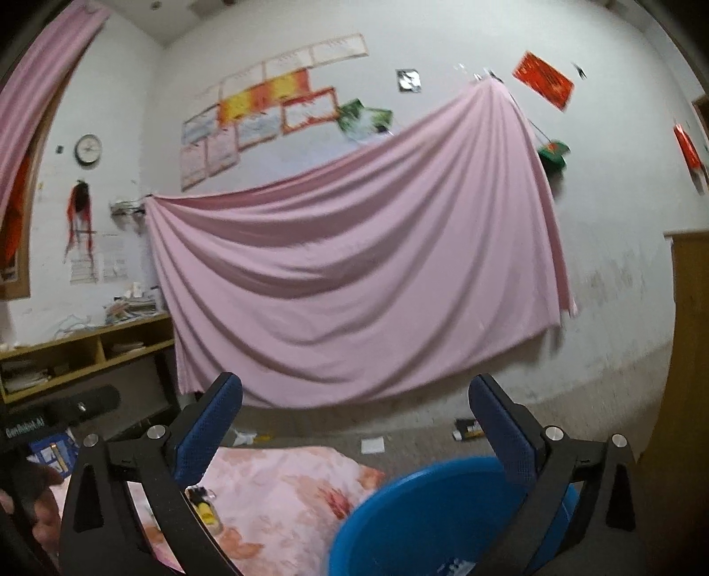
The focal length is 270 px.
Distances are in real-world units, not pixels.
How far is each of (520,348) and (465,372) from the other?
0.26 metres

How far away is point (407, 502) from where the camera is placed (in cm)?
27.4

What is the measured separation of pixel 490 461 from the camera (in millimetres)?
273

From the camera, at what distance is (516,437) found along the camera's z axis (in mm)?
66

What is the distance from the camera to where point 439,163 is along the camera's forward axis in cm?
93.1

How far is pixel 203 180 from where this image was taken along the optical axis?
3.829ft

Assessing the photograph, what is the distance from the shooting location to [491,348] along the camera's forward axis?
0.93 meters

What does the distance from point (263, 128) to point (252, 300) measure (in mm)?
828

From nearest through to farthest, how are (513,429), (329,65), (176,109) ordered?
(513,429), (329,65), (176,109)

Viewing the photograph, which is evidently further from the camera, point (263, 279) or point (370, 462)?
point (263, 279)

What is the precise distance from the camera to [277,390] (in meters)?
1.05

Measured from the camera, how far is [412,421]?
1.09 meters

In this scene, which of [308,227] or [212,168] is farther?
[212,168]

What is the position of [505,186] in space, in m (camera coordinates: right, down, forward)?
(0.594, -0.422, 0.874)

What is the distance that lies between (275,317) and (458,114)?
45.57 inches

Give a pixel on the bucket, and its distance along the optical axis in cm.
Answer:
(426, 510), 27.3 cm

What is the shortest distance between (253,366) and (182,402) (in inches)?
28.74

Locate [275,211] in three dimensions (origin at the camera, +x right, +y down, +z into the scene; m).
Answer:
(-0.312, -0.345, 1.049)
